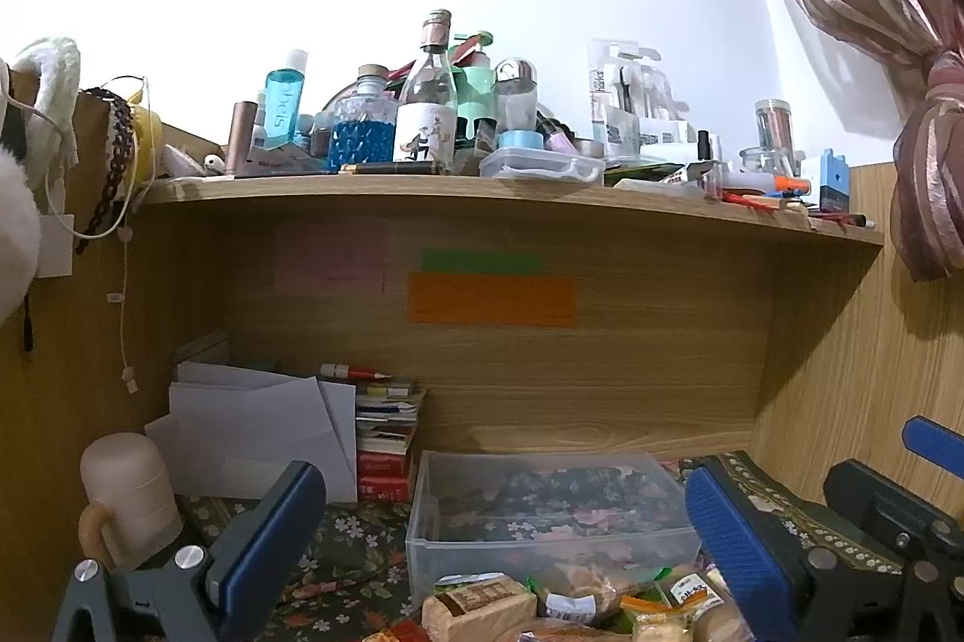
Planning a pinch grasp on the orange paper strip near (436, 298): how wide is it in cm? -> 5.8 cm
From where this photo was taken, how far away is the orange paper strip near (436, 298) in cm? -> 51.9 cm
In three-dimensional space, how far apart are the pink note near (331, 256) and the green strip near (436, 260) in cm? -> 13.2 cm
Roughly how long would you say the orange paper strip near (436, 298) is in cm? -> 20.7 cm
